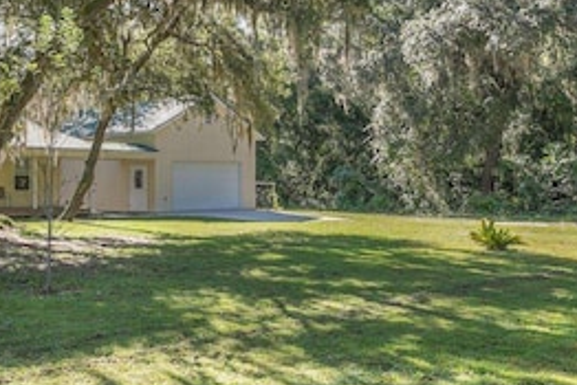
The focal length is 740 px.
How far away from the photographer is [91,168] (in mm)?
16208

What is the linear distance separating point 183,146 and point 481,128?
30.3 feet

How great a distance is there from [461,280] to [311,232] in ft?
22.8

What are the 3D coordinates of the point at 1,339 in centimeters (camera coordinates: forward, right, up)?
(521, -212, -109)

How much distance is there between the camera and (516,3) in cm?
2048

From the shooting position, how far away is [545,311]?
7.21m

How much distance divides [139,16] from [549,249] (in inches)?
307

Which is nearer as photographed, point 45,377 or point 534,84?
point 45,377

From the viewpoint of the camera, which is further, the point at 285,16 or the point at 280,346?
the point at 285,16

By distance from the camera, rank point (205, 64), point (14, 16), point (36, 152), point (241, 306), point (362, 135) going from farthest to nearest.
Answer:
point (362, 135) → point (36, 152) → point (205, 64) → point (14, 16) → point (241, 306)

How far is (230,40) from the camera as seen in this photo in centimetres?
1383

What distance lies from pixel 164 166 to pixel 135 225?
660 cm

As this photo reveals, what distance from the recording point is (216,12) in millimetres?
13472

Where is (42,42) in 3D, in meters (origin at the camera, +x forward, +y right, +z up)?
(7.86, -2.73, 1.67)

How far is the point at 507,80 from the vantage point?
23.8 metres

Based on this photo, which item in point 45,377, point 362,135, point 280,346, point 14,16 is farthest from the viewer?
point 362,135

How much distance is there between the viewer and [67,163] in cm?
2066

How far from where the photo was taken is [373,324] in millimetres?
6331

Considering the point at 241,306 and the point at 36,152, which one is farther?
the point at 36,152

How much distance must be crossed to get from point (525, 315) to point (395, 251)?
17.3 ft

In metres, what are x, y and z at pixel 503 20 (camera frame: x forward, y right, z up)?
(20.32, 5.45, 4.50)

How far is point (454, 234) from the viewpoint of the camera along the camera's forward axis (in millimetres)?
15806

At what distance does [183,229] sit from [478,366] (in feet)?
36.7
